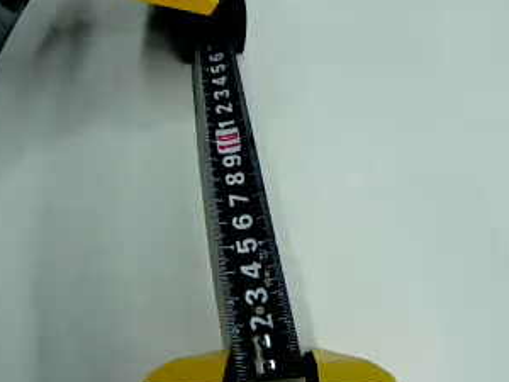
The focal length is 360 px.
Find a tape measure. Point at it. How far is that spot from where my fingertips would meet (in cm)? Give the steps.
Where the fingertips would meet: pixel (270, 346), depth ≈ 12.5 cm
Tape measure: pixel (251, 291), depth ≈ 12.3 cm
Ahead = object depth − fingertip depth = 12.3 − 12.5 = -0.2 cm
Right of the fingertips ≈ -0.7 cm
Down from the fingertips ≈ -2.3 cm
Distance = √(ahead² + right² + down²) = √((-0.2)² + (-0.7)² + (-2.3)²) = 2.4 cm
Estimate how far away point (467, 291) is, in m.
0.13
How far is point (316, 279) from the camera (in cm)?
14.0
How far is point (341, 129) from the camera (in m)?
0.17
